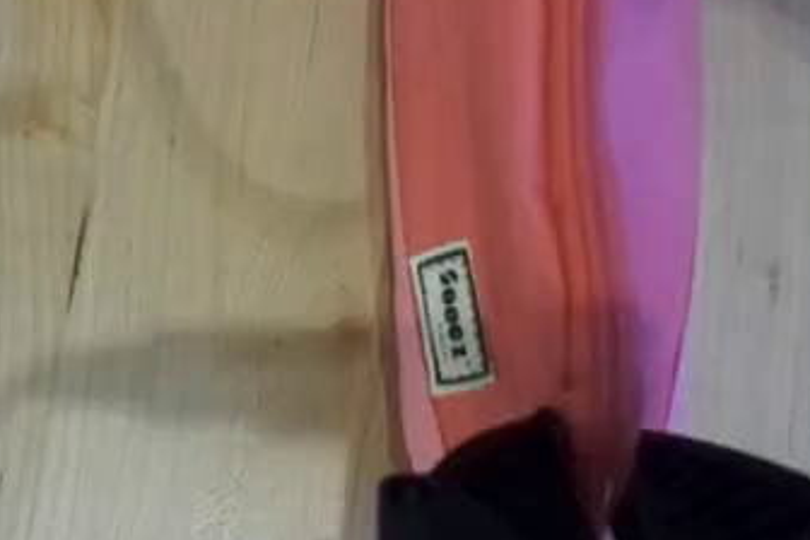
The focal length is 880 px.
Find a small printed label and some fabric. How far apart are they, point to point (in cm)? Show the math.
Small printed label: at (444, 276), depth ≈ 21.8 cm
Fabric: at (541, 44), depth ≈ 19.3 cm
Gap across the image ≈ 5.1 cm
Depth gap = 21.8 − 19.3 = 2.5 cm
Straight-line distance = √(gap across the image² + depth gap²) = √(5.1² + 2.5²) = 5.7 cm
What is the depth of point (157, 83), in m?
0.268
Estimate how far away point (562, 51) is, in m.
0.193
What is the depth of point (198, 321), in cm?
26.1
